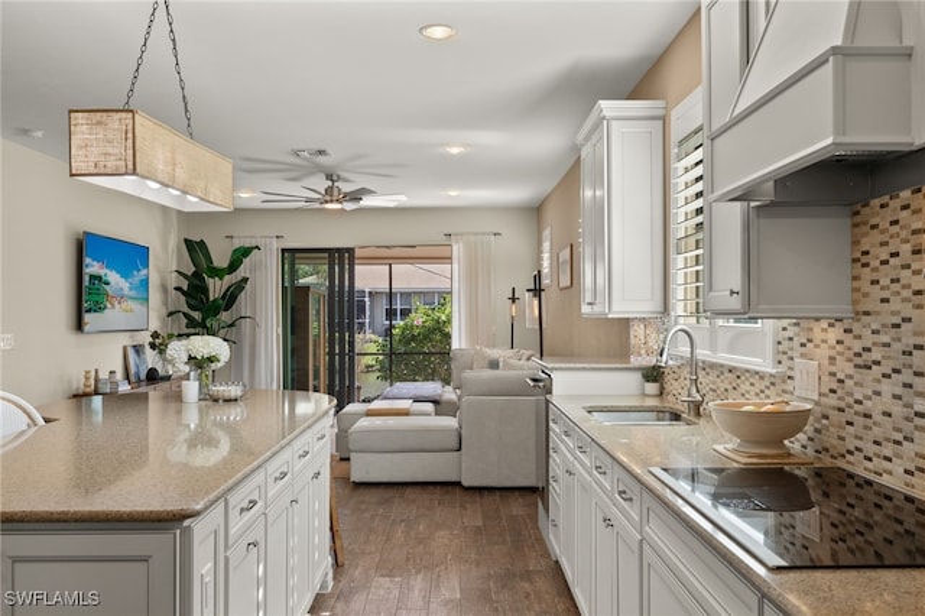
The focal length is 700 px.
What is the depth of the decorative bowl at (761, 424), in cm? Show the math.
Edges: (710, 412), (812, 412)
Actual span ≈ 29.5 cm
Span in the image = 812 - 710 = 102 px
Distance = focal length * actual span / span in the image = 700 * 29.5 / 102 = 202.5 cm
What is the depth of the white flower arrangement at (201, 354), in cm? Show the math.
Edges: (165, 356), (230, 350)
Actual span ≈ 31.9 cm
Span in the image = sqrt((230 - 165)^2 + (356 - 350)^2) = 65 px
Distance = focal length * actual span / span in the image = 700 * 31.9 / 65 = 343.5 cm
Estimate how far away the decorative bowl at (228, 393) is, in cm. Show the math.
Edges: (207, 393), (245, 392)
Actual span ≈ 18.4 cm
Span in the image = sqrt((245 - 207)^2 + (393 - 392)^2) = 38 px
Distance = focal length * actual span / span in the image = 700 * 18.4 / 38 = 338.9 cm
